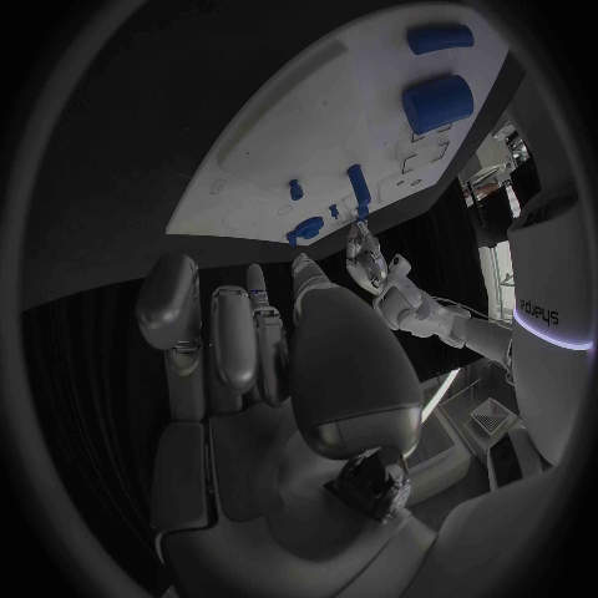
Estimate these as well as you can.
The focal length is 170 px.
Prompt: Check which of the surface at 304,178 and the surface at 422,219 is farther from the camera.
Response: The surface at 422,219

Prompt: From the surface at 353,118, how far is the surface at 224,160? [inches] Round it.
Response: 4 inches

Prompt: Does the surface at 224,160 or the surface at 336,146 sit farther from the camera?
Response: The surface at 336,146

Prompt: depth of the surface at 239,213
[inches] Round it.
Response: 8 inches

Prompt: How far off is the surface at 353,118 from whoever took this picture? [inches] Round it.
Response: 4 inches

